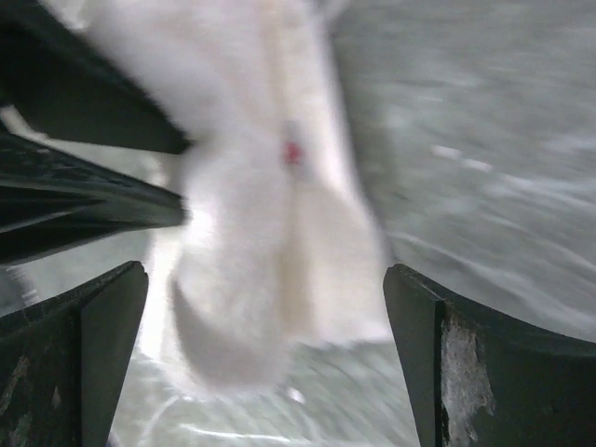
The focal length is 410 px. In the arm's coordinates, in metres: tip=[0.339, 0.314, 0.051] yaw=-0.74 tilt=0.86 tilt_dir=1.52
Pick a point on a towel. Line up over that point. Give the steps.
Towel: pixel (266, 270)
Going straight down, the gripper lands at: (265, 272)
Error right in the picture: about 0.001 m
Error up in the picture: about 0.001 m
Picture right, in the arm's axes = (cos(yaw), sin(yaw)) = (cos(-0.74), sin(-0.74)) = (0.738, -0.674)
Picture up, in the arm's axes = (-sin(yaw), cos(yaw)) = (0.674, 0.738)
Move = error right * picture right + error up * picture up = 0.001 * (0.738, -0.674) + 0.001 * (0.674, 0.738) = (0.001, 0.000) m
New position = tip + move = (0.339, 0.314) + (0.001, 0.000) = (0.340, 0.314) m
Distance to move = sqrt(0.001^2 + 0.000^2) = 0.001 m
Lined up to begin with (within 0.02 m)? 0.001 < 0.02, so yes
